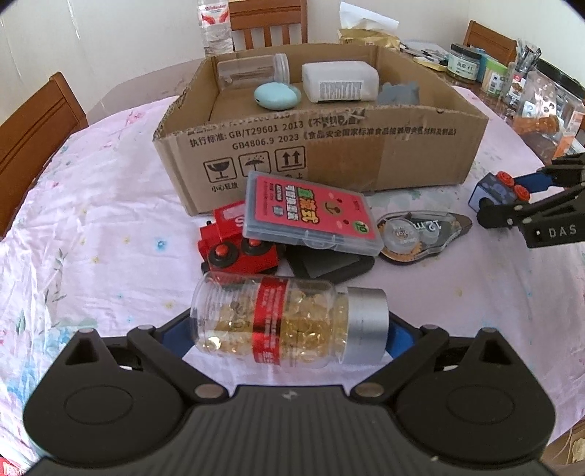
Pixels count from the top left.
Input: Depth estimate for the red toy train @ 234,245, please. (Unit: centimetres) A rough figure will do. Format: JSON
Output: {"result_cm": 16}
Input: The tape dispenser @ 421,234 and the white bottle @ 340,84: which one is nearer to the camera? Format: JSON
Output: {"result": "tape dispenser"}
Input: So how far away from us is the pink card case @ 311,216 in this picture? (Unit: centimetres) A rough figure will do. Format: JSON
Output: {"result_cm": 16}
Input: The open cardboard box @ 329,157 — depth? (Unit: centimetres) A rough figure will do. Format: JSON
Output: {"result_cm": 18}
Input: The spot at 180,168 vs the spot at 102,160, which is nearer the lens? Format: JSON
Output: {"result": "spot at 180,168"}
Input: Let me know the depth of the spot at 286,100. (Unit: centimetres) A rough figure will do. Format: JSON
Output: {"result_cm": 27}
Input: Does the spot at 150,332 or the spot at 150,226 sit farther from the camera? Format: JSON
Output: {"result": "spot at 150,226"}
